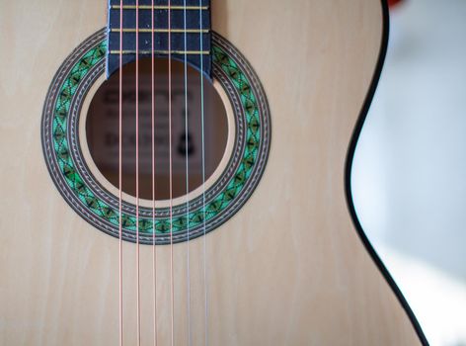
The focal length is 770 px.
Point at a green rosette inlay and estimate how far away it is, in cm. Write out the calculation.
Location: (159, 221)
Endpoints: (54, 146), (256, 154)
Apparent size = √((256 - 54)² + (154 - 146)²) = 202 px
Real size ≈ 11.6 cm
Depth = focal length · real size / apparent size = 770 · 11.6 / 202 = 44.2 cm
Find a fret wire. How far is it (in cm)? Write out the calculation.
Location: (162, 52)
Endpoints: (110, 51), (209, 52)
Apparent size = √((209 - 110)² + (52 - 51)²) = 99 px
Real size ≈ 5.7 cm
Depth = focal length · real size / apparent size = 770 · 5.7 / 99 = 44.3 cm
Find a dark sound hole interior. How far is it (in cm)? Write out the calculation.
Location: (180, 133)
Endpoints: (86, 125), (226, 134)
Apparent size = √((226 - 86)² + (134 - 125)²) = 140 px
Real size ≈ 9.2 cm
Depth = focal length · real size / apparent size = 770 · 9.2 / 140 = 50.6 cm
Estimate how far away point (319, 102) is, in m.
0.45
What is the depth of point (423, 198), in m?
0.54
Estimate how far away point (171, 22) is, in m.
0.44
